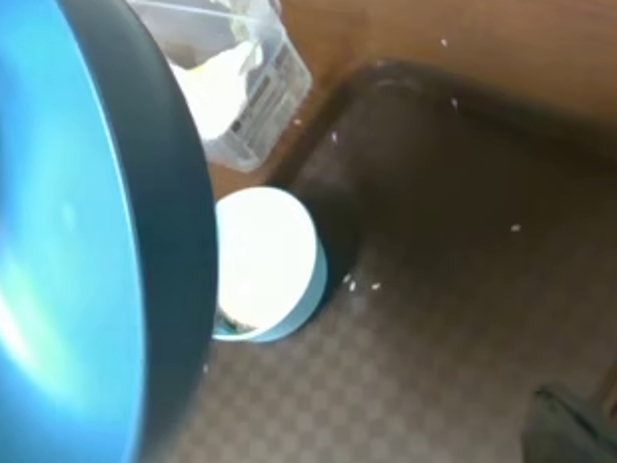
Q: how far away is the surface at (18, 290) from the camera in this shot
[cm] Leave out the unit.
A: 25.9
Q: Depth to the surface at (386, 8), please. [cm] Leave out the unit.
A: 59.4
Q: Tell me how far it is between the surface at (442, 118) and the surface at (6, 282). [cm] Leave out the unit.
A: 35.7
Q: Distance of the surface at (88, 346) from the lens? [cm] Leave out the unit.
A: 23.4
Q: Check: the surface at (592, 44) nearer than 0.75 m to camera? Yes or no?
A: Yes
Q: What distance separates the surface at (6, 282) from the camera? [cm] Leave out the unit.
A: 26.2
